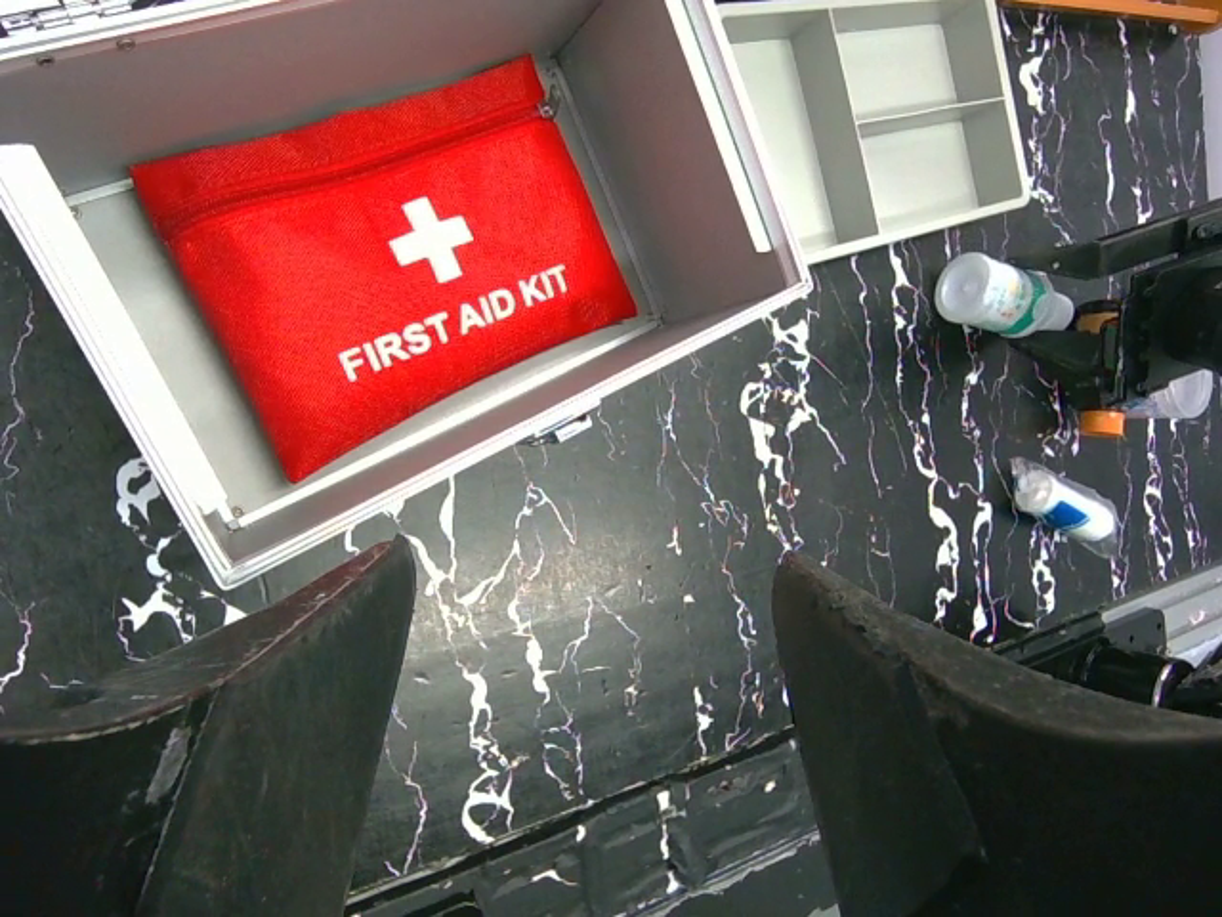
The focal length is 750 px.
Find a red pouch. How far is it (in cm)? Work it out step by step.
Pixel: (379, 256)
Edge pixels: (211, 325), (566, 152)
Size in the image = √((566 - 211)² + (325 - 152)²) = 395 px
Real size ≈ 17.9 cm
Distance from the camera = focal length × real size / size in the image = 750 × 17.9 / 395 = 34.0 cm
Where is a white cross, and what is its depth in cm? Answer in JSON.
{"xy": [434, 237], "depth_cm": 32.3}
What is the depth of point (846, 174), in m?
0.45
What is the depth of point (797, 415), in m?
0.46
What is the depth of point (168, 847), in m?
0.07
